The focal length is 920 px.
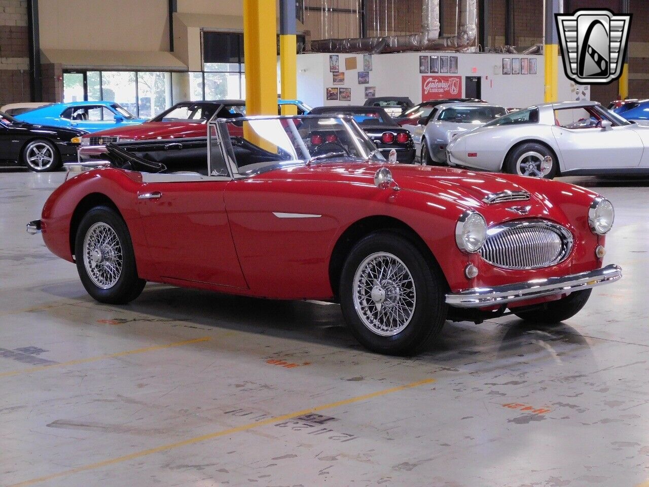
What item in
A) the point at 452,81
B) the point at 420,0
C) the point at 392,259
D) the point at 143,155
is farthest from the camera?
the point at 420,0

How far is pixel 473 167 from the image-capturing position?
1505 centimetres

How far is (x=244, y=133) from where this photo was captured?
19.5 ft

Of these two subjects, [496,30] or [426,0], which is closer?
[426,0]

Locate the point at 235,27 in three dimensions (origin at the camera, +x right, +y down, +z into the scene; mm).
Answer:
(-3261, -7862, 33438)

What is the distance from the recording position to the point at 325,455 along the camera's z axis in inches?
140

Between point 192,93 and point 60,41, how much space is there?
490 cm

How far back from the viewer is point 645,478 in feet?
10.8

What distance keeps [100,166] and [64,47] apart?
25441 millimetres

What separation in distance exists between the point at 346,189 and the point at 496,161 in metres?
9.93

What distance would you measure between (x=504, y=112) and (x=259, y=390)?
1486 centimetres

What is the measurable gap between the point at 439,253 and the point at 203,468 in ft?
6.23

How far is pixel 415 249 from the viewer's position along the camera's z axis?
488 centimetres

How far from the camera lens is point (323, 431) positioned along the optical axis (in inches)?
151

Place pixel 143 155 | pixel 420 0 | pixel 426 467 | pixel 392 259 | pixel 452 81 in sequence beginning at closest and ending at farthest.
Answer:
pixel 426 467, pixel 392 259, pixel 143 155, pixel 452 81, pixel 420 0

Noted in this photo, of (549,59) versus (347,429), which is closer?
(347,429)

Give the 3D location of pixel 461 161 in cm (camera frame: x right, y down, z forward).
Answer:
(222, -134, 1488)

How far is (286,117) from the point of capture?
20.1 feet

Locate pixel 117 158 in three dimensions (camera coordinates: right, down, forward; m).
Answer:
(-1.55, -0.64, 6.88)

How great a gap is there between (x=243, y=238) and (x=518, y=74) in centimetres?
3080

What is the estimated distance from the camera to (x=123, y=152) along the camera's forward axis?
6820 mm

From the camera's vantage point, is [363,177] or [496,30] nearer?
[363,177]

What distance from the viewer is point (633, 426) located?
387 centimetres
